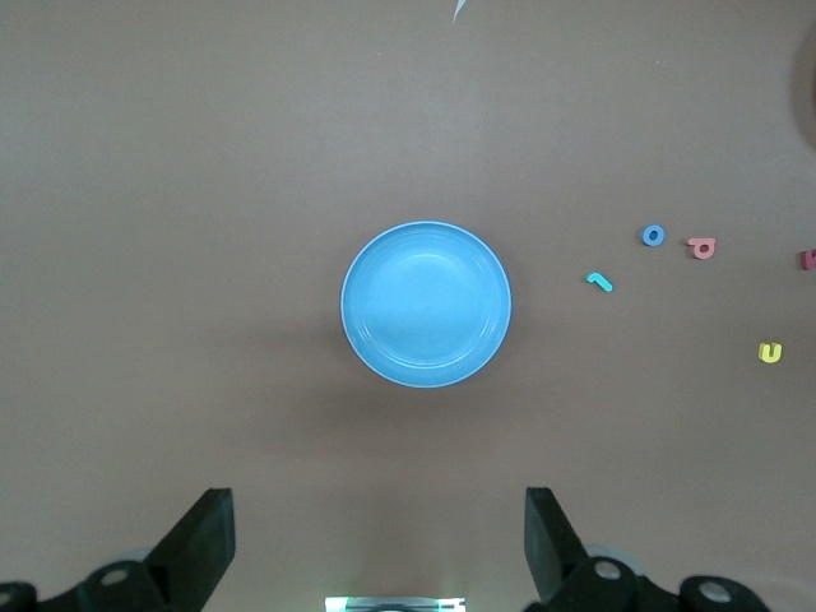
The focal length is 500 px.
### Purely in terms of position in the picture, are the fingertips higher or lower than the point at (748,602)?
Higher.

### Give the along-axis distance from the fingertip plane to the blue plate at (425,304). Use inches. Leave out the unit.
17.0

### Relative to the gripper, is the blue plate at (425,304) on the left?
Nope.

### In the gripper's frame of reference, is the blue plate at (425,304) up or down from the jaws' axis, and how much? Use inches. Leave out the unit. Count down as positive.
-1.3

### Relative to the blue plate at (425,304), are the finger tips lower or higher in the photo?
Lower.

